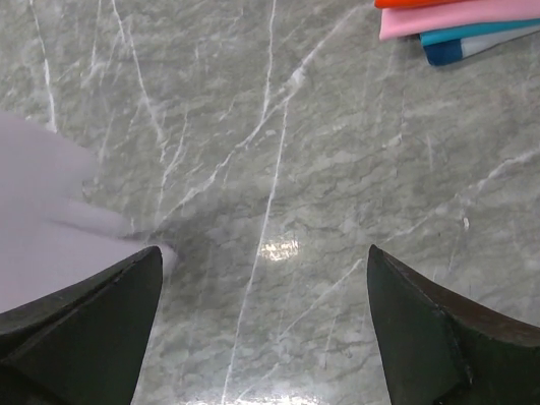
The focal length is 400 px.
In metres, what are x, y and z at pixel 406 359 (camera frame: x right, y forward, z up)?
(0.035, 0.102, -0.041)

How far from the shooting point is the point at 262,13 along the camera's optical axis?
37.9cm

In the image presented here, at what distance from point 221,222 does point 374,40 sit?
8.09 inches

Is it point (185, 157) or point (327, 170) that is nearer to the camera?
point (327, 170)

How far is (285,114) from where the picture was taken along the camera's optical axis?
0.354 m

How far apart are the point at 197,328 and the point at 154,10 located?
0.320 m

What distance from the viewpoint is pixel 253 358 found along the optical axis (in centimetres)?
32.3

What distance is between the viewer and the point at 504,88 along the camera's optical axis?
0.306 m

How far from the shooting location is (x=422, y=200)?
0.309 meters

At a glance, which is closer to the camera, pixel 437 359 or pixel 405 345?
pixel 437 359

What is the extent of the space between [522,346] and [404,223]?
25.8 cm

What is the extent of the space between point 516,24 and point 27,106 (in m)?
0.469

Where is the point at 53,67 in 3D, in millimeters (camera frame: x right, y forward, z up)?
(-237, 440, 147)

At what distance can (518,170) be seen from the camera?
0.293 metres

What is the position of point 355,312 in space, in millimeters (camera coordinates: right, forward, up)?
(66, 307, -86)

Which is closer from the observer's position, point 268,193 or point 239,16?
point 268,193

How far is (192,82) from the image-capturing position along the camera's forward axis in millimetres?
386

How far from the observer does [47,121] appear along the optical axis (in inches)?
16.88

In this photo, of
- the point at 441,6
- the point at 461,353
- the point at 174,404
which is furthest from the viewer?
the point at 174,404

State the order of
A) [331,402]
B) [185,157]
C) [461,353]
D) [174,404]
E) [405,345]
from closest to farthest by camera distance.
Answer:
[461,353]
[405,345]
[331,402]
[174,404]
[185,157]

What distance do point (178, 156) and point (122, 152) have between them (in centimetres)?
6.2

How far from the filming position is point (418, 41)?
33.2cm

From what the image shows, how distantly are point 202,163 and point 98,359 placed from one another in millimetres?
280
